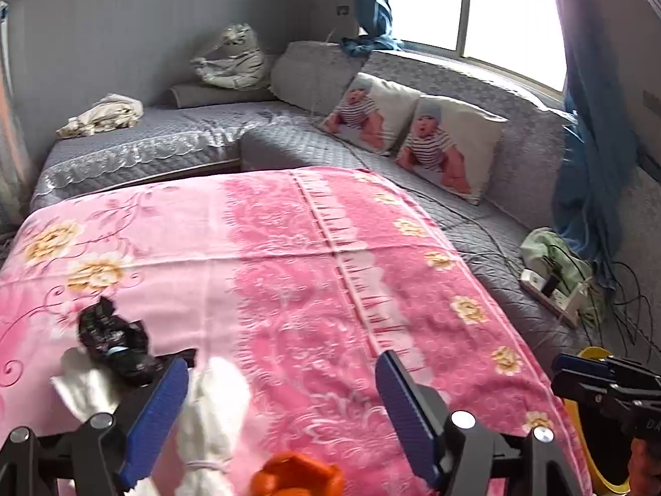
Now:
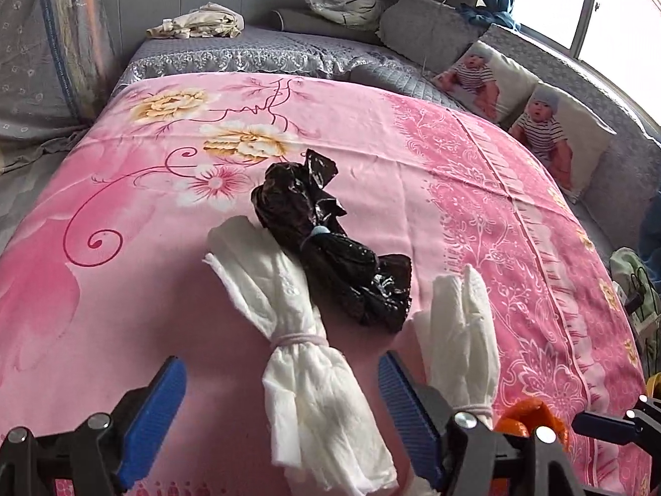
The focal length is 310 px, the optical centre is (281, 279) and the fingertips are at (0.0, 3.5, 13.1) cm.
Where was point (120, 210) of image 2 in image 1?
[20, 344]
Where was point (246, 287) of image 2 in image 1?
[73, 395]
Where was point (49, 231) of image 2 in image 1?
out of view
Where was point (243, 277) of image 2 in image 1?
[73, 388]
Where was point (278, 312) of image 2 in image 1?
[88, 408]
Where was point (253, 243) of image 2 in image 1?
[77, 365]
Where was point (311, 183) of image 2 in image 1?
[101, 323]
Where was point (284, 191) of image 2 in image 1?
[87, 331]
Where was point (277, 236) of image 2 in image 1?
[92, 357]
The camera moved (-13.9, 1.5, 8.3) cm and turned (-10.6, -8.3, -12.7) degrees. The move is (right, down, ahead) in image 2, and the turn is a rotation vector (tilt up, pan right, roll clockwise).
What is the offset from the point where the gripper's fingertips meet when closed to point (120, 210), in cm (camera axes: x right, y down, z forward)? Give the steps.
Match in image 1: (20, 344)
Lens distortion: too large to triangulate
Depth ≈ 21.7 cm
Right of the camera ≈ -12.7 cm
Down from the camera ≈ -5.4 cm
From the fingertips = (right, down, depth) - fingertips = (-12.7, -5.4, 21.7) - (0.0, 3.5, 13.1) = (-12.7, -8.9, 8.6) cm
Would closing now pinch that exact spot? no
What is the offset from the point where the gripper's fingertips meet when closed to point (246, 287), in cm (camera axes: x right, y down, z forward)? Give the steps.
Match in image 1: (73, 395)
Lens distortion: too large to triangulate
Depth ≈ 15.6 cm
Right of the camera = (x - centre x) · depth / focal length = (246 - 281) · 15.6 / 310 = -1.8 cm
Down from the camera = (y - centre y) · depth / focal length = (287 - 279) · 15.6 / 310 = 0.4 cm
From the fingertips = (right, down, depth) - fingertips = (-1.8, 0.4, 15.6) - (0.0, 3.5, 13.1) = (-1.8, -3.1, 2.5) cm
Would closing now pinch that exact spot? no
